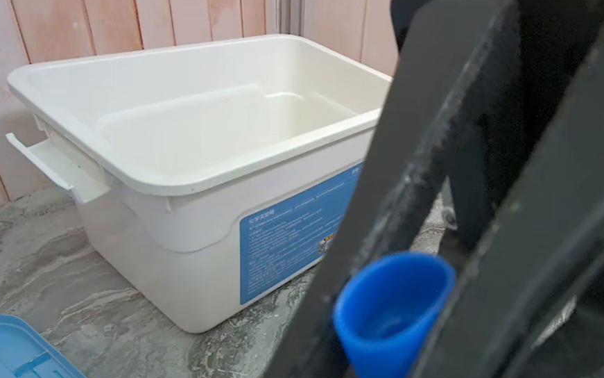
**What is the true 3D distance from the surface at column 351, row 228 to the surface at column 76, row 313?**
18.9 in

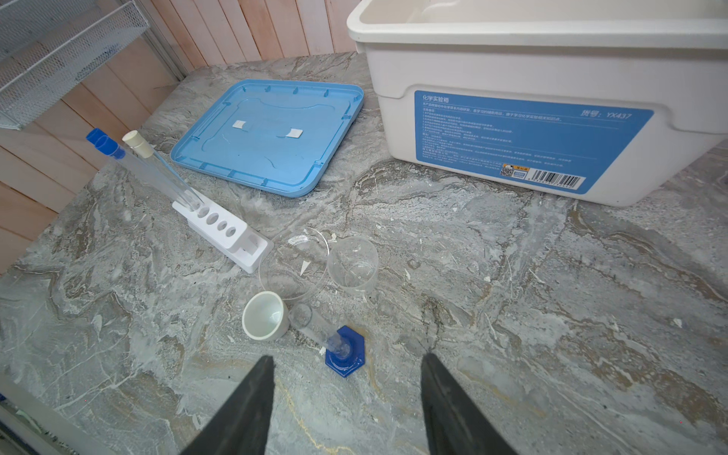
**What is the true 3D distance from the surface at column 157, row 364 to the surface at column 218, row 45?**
27.5 in

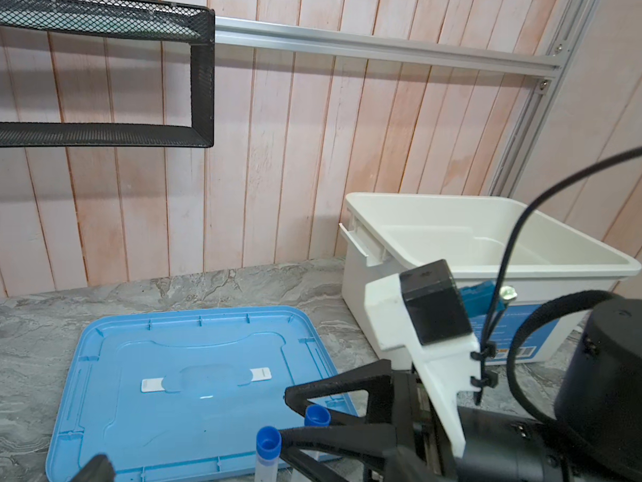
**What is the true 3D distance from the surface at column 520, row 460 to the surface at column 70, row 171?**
22.8 in

